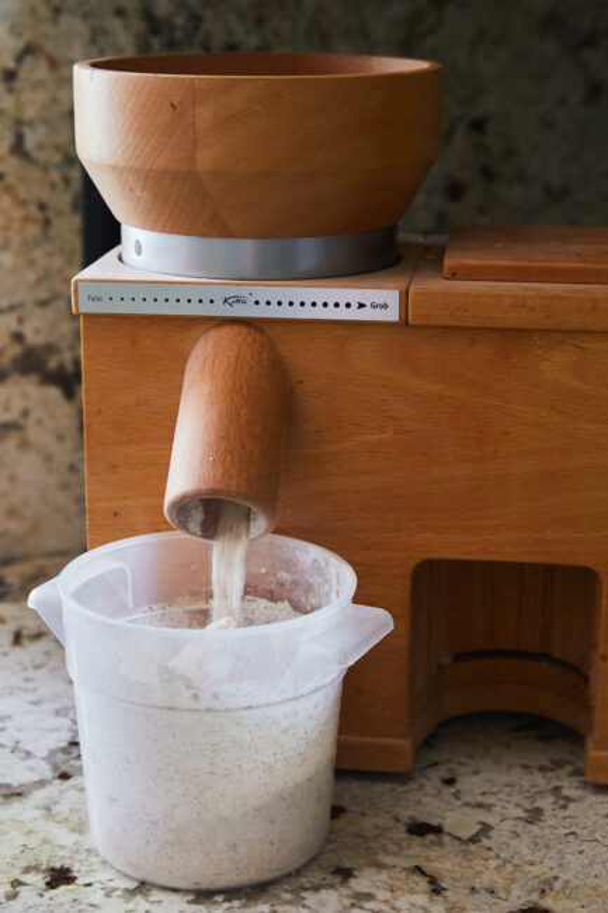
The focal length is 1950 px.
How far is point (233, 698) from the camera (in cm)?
83.5
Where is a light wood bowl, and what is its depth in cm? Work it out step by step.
Pixel: (257, 141)
Edges: (77, 141), (437, 141)
Size in the image = 437 − 77 = 360 px
Actual size ≈ 16.4 cm
Distance from the camera = focal length × actual size / size in the image = 1950 × 16.4 / 360 = 88.8 cm
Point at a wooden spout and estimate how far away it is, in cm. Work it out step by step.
Pixel: (229, 431)
Edges: (212, 538), (243, 325)
Size in the image = √((243 − 212)² + (538 − 325)²) = 215 px
Actual size ≈ 9.7 cm
Distance from the camera = focal length × actual size / size in the image = 1950 × 9.7 / 215 = 88.0 cm
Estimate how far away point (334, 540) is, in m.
0.938
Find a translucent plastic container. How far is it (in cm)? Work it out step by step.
Pixel: (208, 707)
Edges: (194, 538), (219, 887)
Size in the image = √((219 − 194)² + (887 − 538)²) = 350 px
Actual size ≈ 15.3 cm
Distance from the camera = focal length × actual size / size in the image = 1950 × 15.3 / 350 = 85.2 cm
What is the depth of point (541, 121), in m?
1.081
